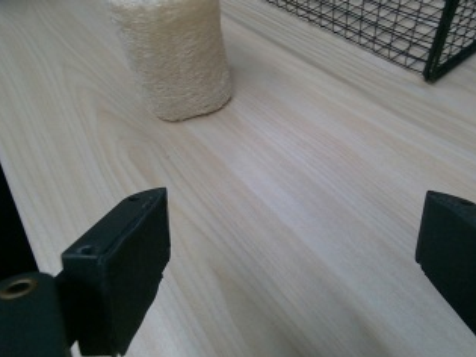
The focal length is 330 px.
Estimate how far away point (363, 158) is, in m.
0.178
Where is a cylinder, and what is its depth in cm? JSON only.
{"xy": [171, 38], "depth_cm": 17.0}
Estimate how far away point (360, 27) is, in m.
0.252
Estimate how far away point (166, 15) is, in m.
0.161
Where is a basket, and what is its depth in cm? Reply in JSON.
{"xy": [404, 26], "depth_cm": 24.5}
